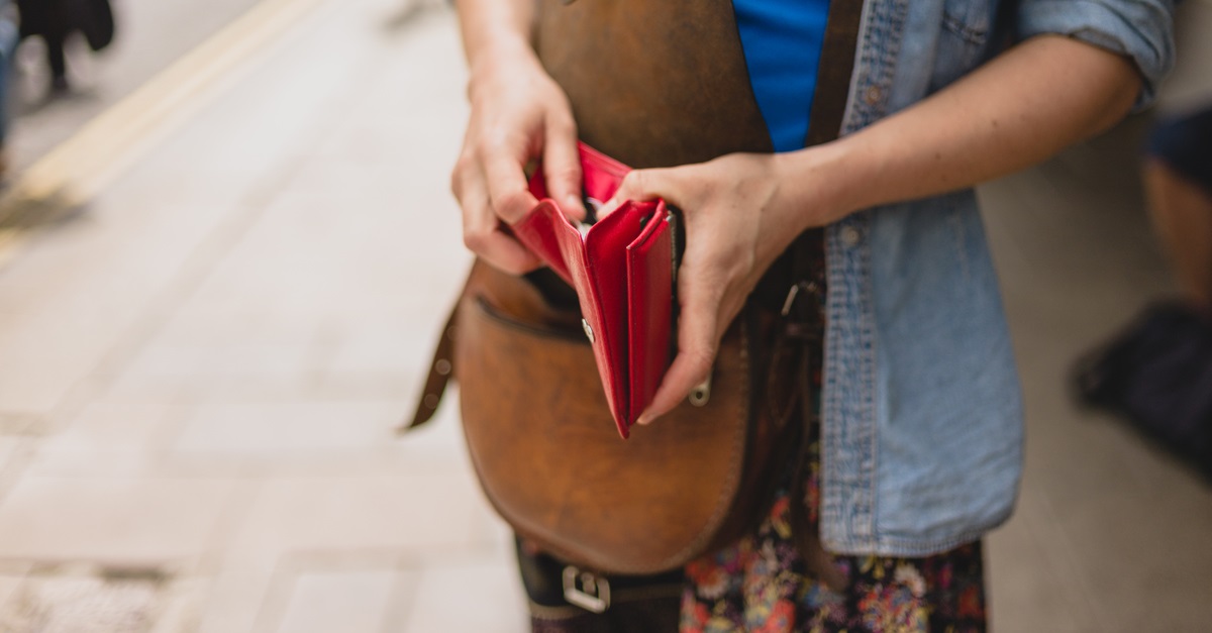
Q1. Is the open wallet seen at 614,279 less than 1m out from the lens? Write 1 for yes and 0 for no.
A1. 1

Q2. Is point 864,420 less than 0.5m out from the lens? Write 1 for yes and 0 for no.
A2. 0

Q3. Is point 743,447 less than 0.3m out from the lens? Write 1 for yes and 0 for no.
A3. 0

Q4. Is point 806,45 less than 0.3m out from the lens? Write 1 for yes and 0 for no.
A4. 0

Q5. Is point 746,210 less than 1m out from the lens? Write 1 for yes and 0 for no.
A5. 1

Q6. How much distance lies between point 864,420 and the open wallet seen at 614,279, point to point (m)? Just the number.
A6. 0.236

